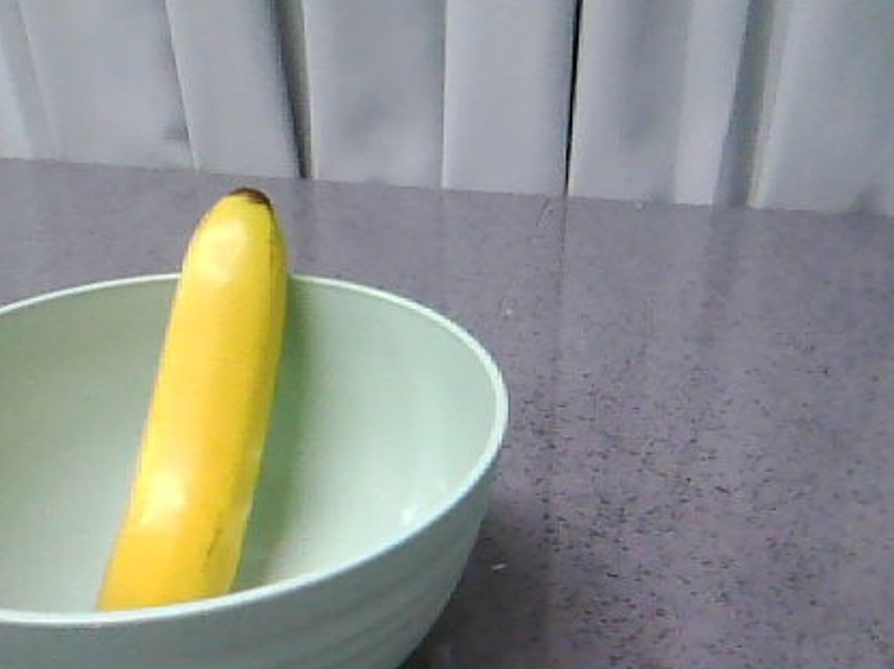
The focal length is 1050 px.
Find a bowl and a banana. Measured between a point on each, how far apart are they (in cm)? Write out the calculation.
Bowl: pixel (354, 612), depth ≈ 25.9 cm
Banana: pixel (204, 408), depth ≈ 34.5 cm
Gap in the image plane ≈ 7.7 cm
Depth gap = 34.5 − 25.9 = 8.6 cm
Total distance = √(gap in the image plane² + depth gap²) = √(7.7² + 8.6²) = 11.5 cm
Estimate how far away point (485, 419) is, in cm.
31.5
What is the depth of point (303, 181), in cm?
80.3
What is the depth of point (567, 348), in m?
0.561
